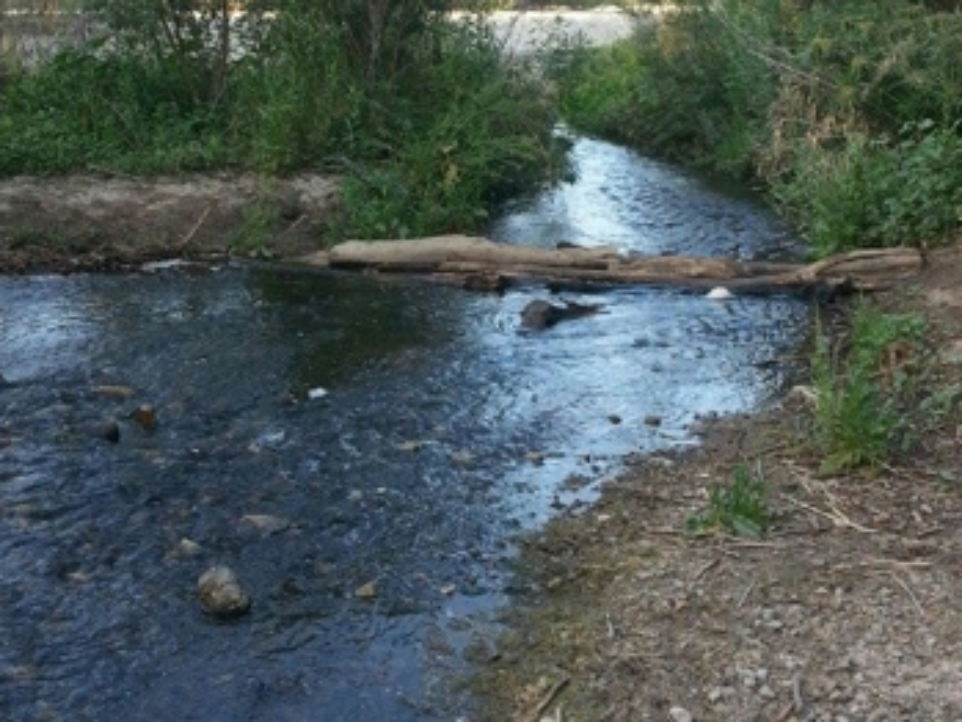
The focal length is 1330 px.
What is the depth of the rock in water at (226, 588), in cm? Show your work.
Edges: (196, 593), (247, 593)
Real size ≈ 22.4 cm
Apparent size = 247 - 196 = 51 px
Distance = focal length · real size / apparent size = 1330 · 22.4 / 51 = 584.2 cm
